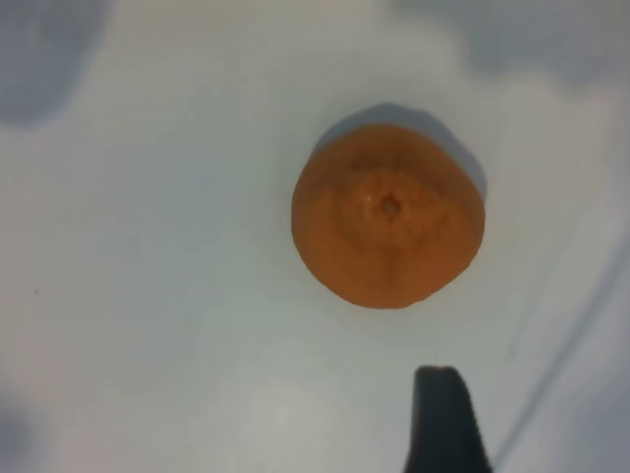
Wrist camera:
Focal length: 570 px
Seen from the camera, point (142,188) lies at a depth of 33.2 cm.
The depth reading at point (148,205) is 33.3 cm.
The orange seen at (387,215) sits 26.4 cm from the camera.
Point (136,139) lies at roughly 33.0 cm from the camera.
